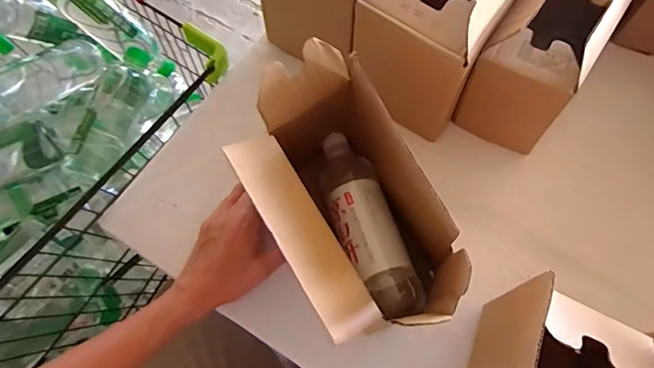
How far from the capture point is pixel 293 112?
0.42m

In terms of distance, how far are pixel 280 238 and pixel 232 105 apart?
27.8 cm

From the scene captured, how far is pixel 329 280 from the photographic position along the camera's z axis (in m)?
0.36

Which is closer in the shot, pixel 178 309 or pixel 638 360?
pixel 638 360

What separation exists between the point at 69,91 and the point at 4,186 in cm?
15.9

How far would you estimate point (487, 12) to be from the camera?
1.360 feet

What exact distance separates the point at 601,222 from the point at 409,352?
283mm

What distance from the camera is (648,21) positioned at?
0.58 m

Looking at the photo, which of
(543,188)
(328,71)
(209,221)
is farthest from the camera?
(543,188)

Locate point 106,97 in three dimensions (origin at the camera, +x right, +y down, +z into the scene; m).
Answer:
(-0.297, -0.117, 0.624)

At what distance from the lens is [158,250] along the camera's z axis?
539mm

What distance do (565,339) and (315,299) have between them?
18.4cm

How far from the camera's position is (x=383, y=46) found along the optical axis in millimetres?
468

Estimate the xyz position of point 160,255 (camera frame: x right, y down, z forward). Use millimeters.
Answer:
(-195, 85, 538)

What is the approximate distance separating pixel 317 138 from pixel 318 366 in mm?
252

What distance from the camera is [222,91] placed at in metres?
0.59

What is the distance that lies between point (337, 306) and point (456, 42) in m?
0.27

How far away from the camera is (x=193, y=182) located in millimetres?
554

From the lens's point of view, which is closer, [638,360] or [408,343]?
[638,360]

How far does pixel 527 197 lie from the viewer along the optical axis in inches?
21.30

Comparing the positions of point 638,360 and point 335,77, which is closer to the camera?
point 638,360

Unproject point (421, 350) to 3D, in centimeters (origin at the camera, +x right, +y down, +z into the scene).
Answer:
(9.9, 17.3, 46.1)

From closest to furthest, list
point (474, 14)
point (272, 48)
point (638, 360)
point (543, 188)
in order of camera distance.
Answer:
1. point (638, 360)
2. point (474, 14)
3. point (543, 188)
4. point (272, 48)
